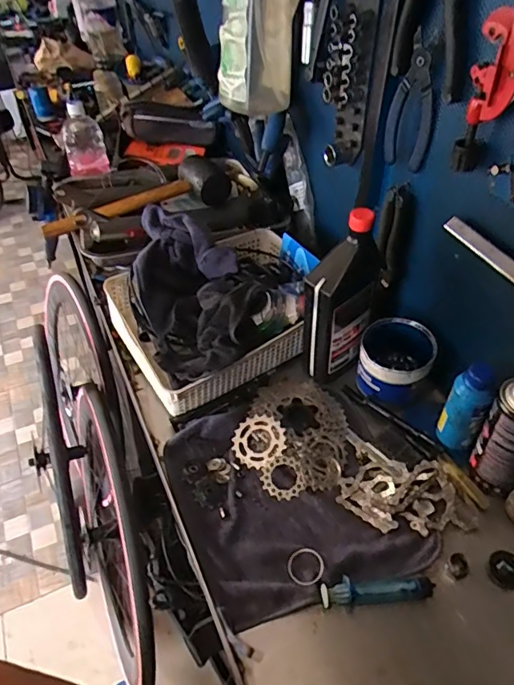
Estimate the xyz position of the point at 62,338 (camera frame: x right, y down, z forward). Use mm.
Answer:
(-721, -13, 1884)

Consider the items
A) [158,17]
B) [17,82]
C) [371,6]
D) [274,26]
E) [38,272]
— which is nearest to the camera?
[274,26]

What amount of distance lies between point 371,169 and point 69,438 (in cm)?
112.1

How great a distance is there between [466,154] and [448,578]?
47.3cm

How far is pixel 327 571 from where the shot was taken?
0.56 m

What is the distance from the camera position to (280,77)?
471 millimetres

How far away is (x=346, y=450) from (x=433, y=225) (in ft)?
1.05

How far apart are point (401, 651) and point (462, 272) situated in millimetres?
448

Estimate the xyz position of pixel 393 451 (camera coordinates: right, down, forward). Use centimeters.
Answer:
(18.1, 14.5, 67.5)

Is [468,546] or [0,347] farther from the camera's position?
[0,347]

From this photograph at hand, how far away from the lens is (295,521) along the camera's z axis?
0.61m

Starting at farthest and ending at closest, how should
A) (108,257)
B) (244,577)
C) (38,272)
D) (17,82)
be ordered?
(38,272) → (17,82) → (108,257) → (244,577)

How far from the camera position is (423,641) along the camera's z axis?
0.54 m

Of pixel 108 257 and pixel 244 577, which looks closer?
pixel 244 577

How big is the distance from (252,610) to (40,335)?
35.34 inches

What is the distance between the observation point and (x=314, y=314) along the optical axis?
0.68 meters

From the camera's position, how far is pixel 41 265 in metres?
2.30

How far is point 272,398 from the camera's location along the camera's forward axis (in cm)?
72.9

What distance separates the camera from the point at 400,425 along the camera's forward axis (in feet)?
2.27

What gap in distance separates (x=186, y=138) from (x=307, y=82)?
565 mm

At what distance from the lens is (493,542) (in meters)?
0.60

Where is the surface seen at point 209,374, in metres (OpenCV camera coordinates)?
(-0.064, 0.043, 0.683)

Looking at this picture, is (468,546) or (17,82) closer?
(468,546)
